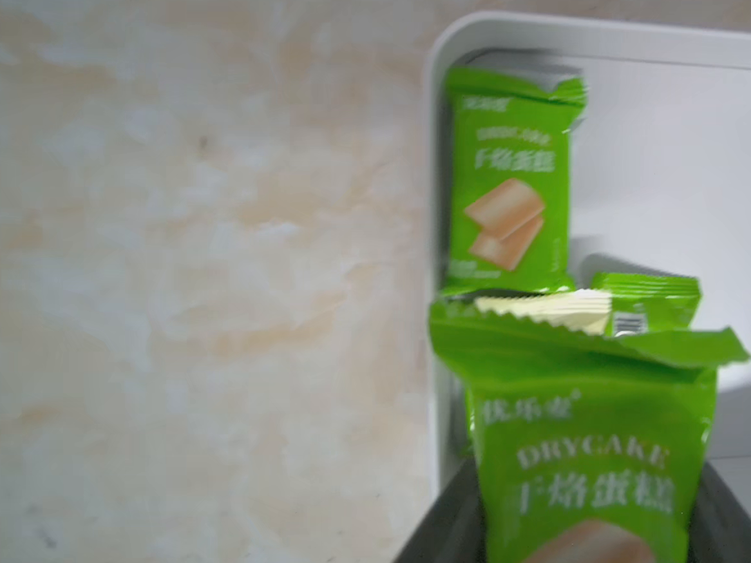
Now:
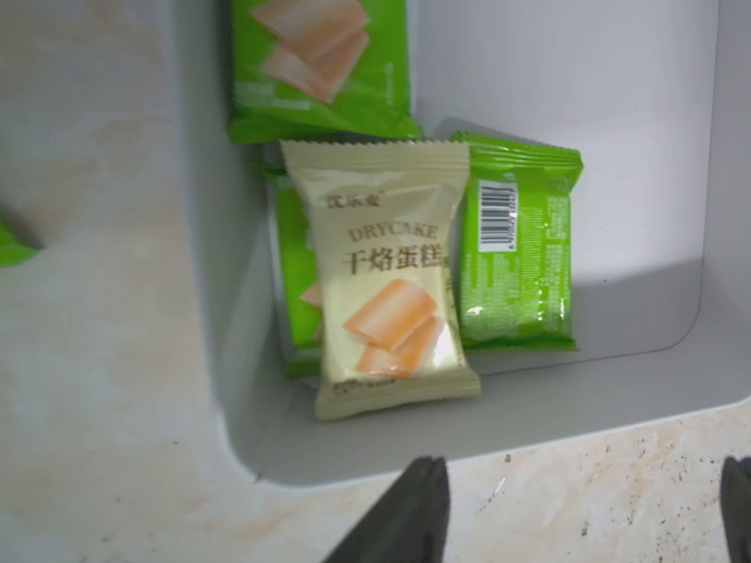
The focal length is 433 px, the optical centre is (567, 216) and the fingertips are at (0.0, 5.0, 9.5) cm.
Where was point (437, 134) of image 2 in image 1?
[584, 272]
